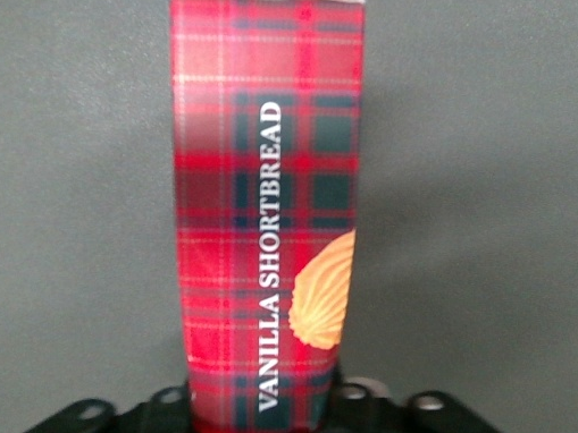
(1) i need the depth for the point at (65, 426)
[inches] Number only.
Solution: 4.1
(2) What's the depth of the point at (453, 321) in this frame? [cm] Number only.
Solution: 20.8
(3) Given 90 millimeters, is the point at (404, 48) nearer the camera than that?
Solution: no
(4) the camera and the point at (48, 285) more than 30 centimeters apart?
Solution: no
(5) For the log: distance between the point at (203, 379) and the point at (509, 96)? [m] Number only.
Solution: 0.174
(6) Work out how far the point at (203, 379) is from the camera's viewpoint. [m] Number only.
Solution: 0.100
